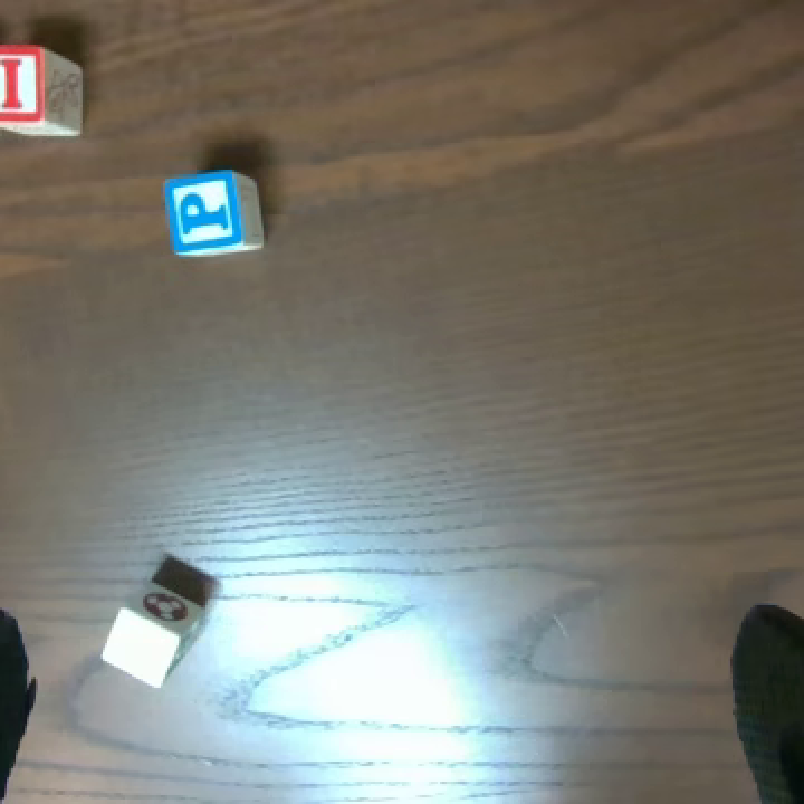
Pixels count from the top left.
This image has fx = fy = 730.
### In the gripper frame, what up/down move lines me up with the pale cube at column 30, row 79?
68 millimetres up

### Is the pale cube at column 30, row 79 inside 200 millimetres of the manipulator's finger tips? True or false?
false

